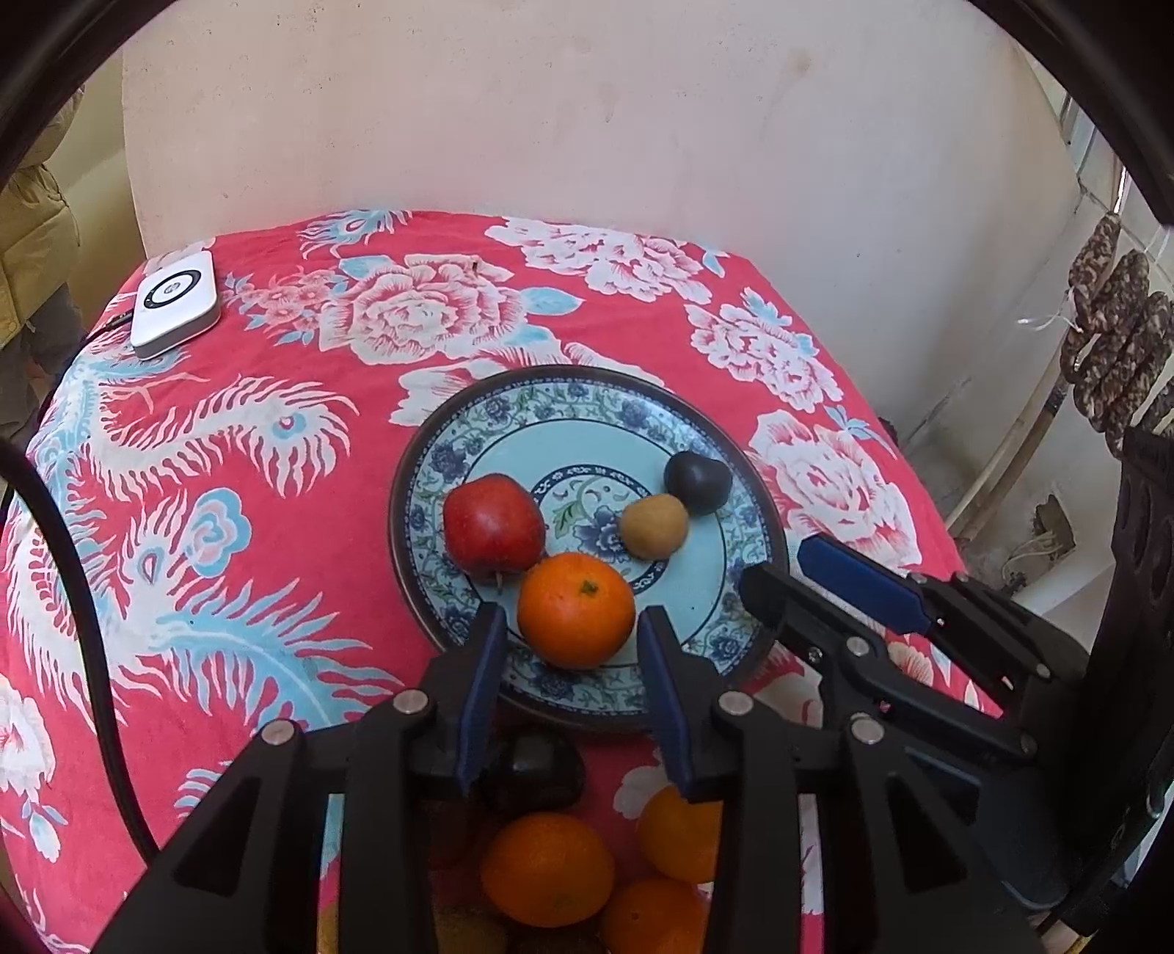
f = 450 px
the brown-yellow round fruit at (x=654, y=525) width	26 mm.
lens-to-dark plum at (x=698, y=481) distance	165 mm.
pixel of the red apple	(x=492, y=533)
